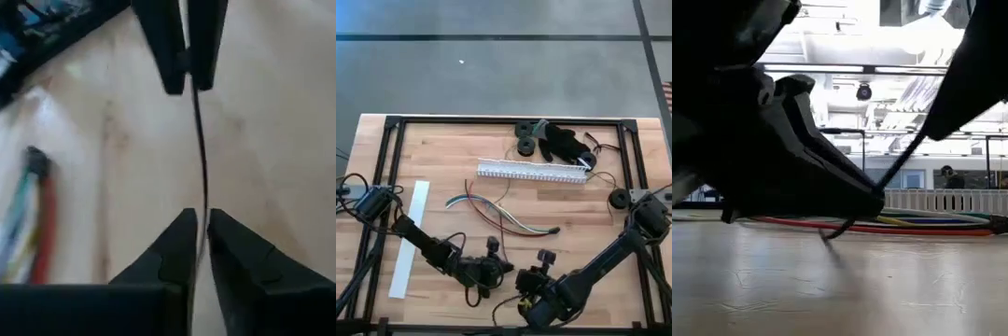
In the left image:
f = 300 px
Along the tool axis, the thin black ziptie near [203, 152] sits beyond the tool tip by 3 inches.
